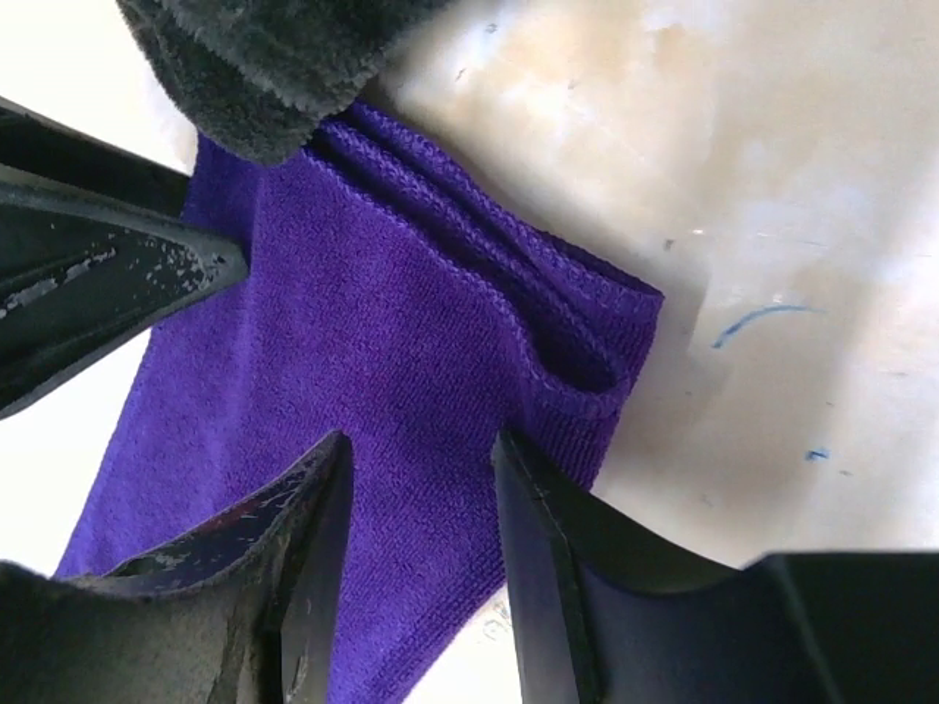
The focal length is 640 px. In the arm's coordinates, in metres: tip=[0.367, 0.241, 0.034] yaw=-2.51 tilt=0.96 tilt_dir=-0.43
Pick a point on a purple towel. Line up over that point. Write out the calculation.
Purple towel: pixel (424, 326)
Going straight down, the gripper lands at: (447, 437)
Offset right in the image ≈ -0.004 m
Offset up in the image ≈ 0.028 m
Image right, in the arm's axes = (cos(yaw), sin(yaw)) = (cos(-2.51), sin(-2.51)) = (-0.807, -0.590)
Image up, in the arm's axes = (-sin(yaw), cos(yaw)) = (0.590, -0.807)
Move = offset right · image right + offset up · image up = -0.004 · (-0.807, -0.590) + 0.028 · (0.590, -0.807) = (0.020, -0.020) m
Goal = tip + move = (0.367, 0.241) + (0.020, -0.020) = (0.387, 0.221) m
Distance to move = √(0.020² + (-0.020)²) = 0.028 m
Lined up already (within 0.02 m)? 0.028 ≥ 0.02, so no
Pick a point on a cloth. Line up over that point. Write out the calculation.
Cloth: pixel (264, 65)
Going straight down, the gripper lands at: (447, 437)
Offset right in the image ≈ -0.019 m
Offset up in the image ≈ 0.081 m
Image right, in the arm's axes = (cos(yaw), sin(yaw)) = (cos(-2.51), sin(-2.51)) = (-0.807, -0.590)
Image up, in the arm's axes = (-sin(yaw), cos(yaw)) = (0.590, -0.807)
Move = offset right · image right + offset up · image up = -0.019 · (-0.807, -0.590) + 0.081 · (0.590, -0.807) = (0.063, -0.054) m
Goal = tip + move = (0.367, 0.241) + (0.063, -0.054) = (0.430, 0.187) m
Distance to move = √(0.063² + (-0.054)²) = 0.083 m
Lined up already (within 0.02 m)? 0.083 ≥ 0.02, so no
